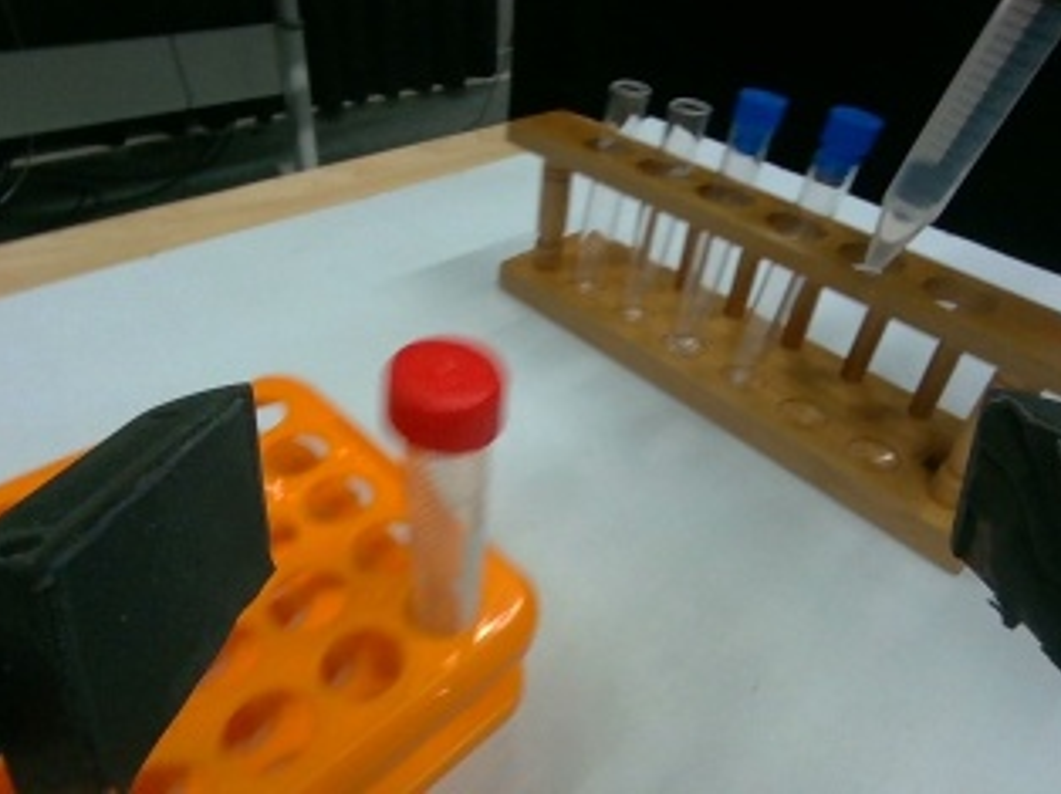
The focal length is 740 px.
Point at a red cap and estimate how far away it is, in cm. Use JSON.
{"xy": [444, 376], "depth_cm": 12.5}
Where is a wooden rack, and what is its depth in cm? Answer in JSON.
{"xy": [859, 430], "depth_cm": 28.8}
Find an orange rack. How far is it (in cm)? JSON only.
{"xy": [342, 701], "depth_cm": 15.2}
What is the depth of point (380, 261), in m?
0.39
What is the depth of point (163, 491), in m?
0.07
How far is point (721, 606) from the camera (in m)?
0.23
